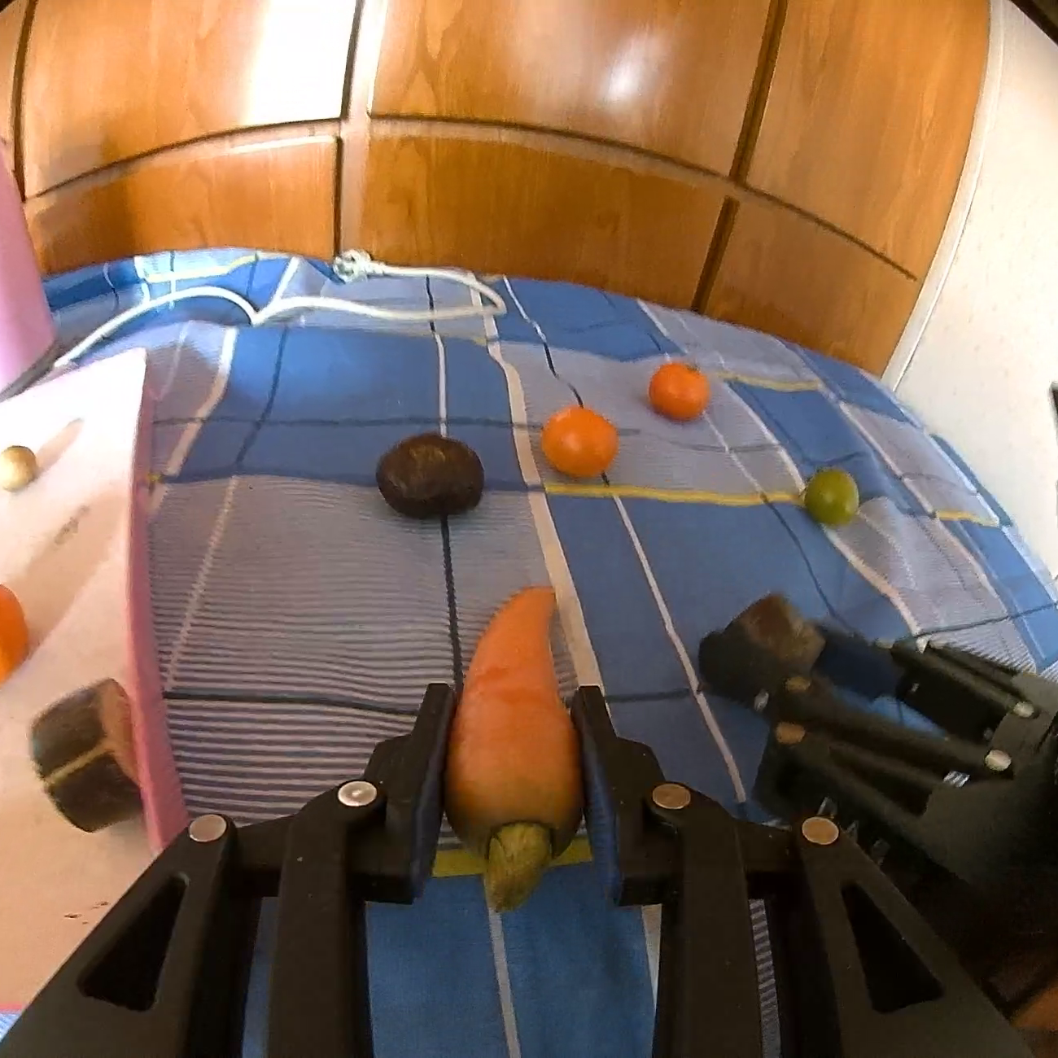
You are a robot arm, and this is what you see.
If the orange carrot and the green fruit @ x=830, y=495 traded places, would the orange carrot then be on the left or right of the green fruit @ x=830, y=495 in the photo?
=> right
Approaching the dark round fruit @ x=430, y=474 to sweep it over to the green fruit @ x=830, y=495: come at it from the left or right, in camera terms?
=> left
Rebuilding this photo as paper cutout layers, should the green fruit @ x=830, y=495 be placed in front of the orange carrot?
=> no
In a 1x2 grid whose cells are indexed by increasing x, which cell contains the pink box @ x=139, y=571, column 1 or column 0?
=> column 0
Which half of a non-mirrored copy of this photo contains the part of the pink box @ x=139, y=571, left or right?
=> left
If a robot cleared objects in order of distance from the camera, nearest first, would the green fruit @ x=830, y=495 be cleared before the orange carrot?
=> no
